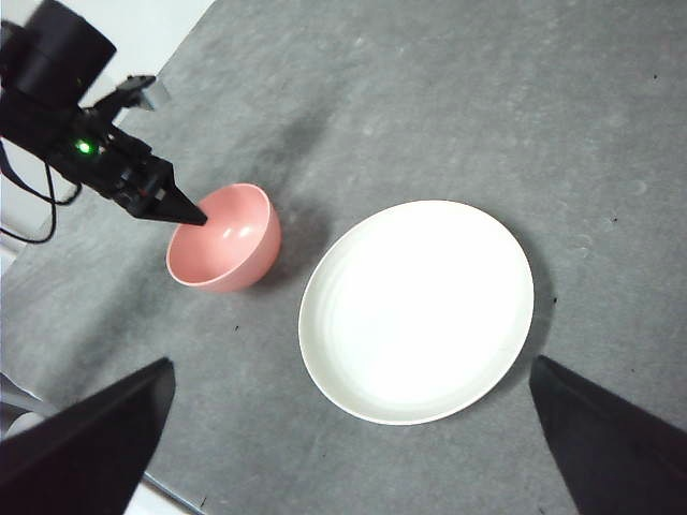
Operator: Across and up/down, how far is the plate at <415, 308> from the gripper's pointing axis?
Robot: 5.4 cm right, then 12.0 cm down
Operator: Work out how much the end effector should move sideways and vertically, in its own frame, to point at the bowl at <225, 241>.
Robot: 14.1 cm left, then 10.9 cm down
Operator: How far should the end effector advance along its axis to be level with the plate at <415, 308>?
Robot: 26.6 cm
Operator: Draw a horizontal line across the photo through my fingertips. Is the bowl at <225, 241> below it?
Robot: no
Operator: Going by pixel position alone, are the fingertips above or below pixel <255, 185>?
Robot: below
